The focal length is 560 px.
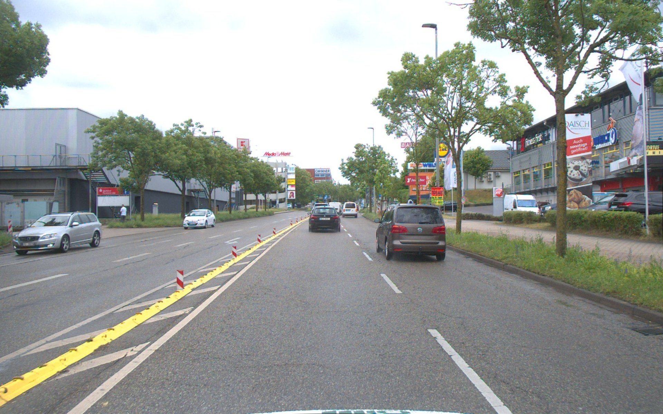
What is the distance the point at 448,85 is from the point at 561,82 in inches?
383

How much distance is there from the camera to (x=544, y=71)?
535 inches

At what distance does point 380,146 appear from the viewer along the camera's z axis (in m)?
62.2

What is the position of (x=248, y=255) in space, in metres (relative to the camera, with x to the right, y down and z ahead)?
(-2.83, 1.57, 17.79)

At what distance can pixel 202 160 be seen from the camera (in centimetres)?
5211

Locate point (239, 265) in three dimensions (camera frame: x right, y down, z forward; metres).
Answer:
(-2.74, 1.66, 15.75)

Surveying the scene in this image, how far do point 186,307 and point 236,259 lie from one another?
23.3 ft

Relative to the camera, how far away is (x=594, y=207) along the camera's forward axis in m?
26.9

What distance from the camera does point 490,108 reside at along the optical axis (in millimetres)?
24731

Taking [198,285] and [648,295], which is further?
[198,285]

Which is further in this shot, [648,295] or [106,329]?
[648,295]

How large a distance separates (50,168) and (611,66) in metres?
54.7

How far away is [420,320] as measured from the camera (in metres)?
7.65

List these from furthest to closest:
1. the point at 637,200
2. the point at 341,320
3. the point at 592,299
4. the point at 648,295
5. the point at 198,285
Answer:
the point at 637,200, the point at 198,285, the point at 592,299, the point at 648,295, the point at 341,320

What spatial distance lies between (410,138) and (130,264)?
20048 mm

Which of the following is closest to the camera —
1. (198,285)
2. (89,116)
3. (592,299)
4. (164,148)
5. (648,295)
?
(648,295)

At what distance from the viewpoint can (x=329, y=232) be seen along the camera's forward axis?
31505 millimetres

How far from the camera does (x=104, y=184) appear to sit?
59.5 metres

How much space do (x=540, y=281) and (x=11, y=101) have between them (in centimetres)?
2449

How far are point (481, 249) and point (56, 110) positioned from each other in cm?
5283

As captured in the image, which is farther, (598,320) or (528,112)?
(528,112)

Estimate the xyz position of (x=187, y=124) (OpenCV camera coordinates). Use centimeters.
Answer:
(-1482, -751, 5528)

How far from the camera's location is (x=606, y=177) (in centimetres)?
5144
